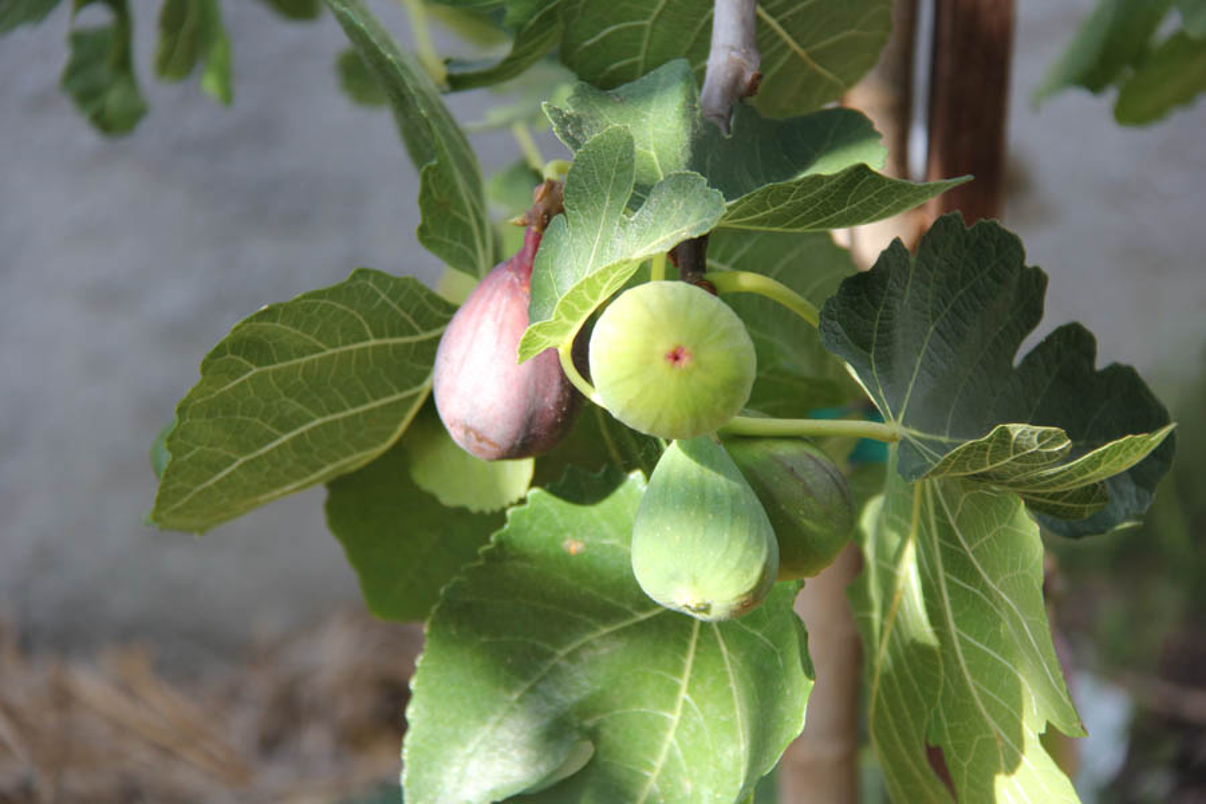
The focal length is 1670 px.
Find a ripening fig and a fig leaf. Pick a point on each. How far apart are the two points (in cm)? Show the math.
Ripening fig: at (496, 374), depth ≈ 44.1 cm
Fig leaf: at (978, 383), depth ≈ 47.3 cm
Difference across the image ≈ 13.5 cm
Depth difference = 47.3 - 44.1 = 3.2 cm
Distance = √(difference across the image² + depth difference²) = √(13.5² + 3.2²) = 13.9 cm
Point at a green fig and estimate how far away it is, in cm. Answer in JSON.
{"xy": [702, 535], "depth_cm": 39.3}
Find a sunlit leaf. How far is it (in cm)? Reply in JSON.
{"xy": [300, 397], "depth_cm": 48.6}
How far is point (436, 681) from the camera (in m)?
0.466
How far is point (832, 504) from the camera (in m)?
0.425
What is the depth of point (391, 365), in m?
0.500
